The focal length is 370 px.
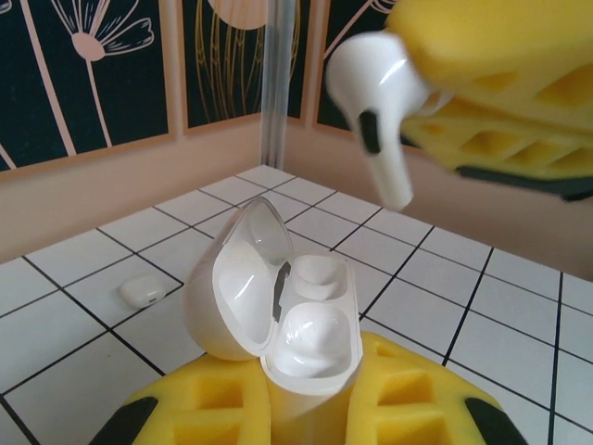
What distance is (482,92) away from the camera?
6.0 centimetres

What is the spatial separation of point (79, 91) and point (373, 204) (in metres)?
0.511

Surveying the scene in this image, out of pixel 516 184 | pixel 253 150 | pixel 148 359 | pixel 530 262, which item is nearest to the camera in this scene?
pixel 516 184

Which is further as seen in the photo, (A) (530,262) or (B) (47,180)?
(A) (530,262)

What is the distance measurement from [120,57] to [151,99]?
75 mm

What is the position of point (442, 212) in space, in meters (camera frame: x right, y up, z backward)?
(0.282, 0.023, -0.699)

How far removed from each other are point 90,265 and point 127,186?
16.1cm

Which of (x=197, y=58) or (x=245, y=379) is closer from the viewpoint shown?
(x=245, y=379)

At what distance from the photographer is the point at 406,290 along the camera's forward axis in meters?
0.486

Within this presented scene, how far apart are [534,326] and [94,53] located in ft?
2.168

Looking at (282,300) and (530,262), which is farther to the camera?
(530,262)

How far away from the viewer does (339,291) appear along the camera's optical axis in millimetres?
94

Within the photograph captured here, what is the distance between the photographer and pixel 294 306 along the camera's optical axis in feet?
0.268

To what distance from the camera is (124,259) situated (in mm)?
489

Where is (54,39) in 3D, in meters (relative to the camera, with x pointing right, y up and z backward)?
(-0.288, 0.222, -0.434)

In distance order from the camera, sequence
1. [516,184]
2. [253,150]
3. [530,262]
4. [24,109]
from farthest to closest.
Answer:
[253,150]
[530,262]
[24,109]
[516,184]

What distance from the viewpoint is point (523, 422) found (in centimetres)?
33.3

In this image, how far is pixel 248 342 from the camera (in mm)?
67

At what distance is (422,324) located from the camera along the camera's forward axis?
0.433 metres

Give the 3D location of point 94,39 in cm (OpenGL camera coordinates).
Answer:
(-26.1, 24.1, -47.2)

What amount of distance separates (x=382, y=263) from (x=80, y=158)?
0.454m

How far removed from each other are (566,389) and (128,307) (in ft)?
1.551

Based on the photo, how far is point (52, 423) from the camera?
0.969 ft
